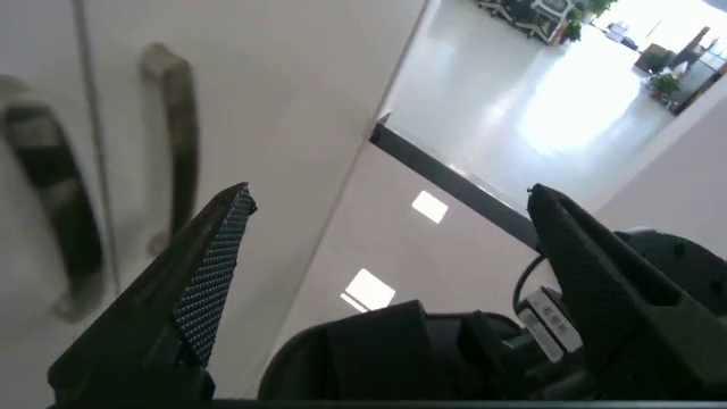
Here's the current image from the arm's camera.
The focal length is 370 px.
Question: Give me the range from the camera to pixel (x=300, y=372).
Answer: 25.9 cm

Question: Depth to pixel (x=435, y=386), please.
Answer: 24.8 cm

Question: How far from the camera would you say pixel (x=295, y=378) is?
Answer: 25.6 cm

Question: I want to know how far pixel (x=409, y=324) is from the camera.
Answer: 27.1 cm

Question: Quick one: depth of pixel (x=357, y=335)?
Answer: 26.6 cm

Question: Give me the direct distance from pixel (x=357, y=335) to pixel (x=409, y=324).
Answer: 3.9 cm

